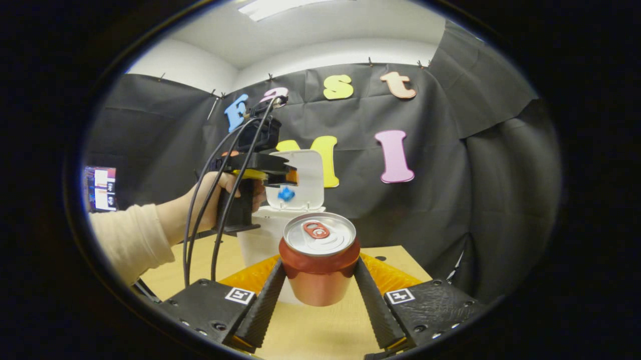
How far into the scene is the spot at pixel (382, 242), counting from the camera?

0.746 m

Give me the range from the camera to the spot at pixel (344, 159).

0.809 m

Can you tell how far the spot at pixel (315, 198) is from the camera?

0.484 m

What's the distance to the spot at pixel (316, 286) from the camera position?

0.106 m

how far the spot at pixel (200, 115) from the spot at pixel (382, 242)

1.652 m

What's the straight distance from the spot at pixel (344, 159) over to the spot at pixel (281, 278)?

0.754 m

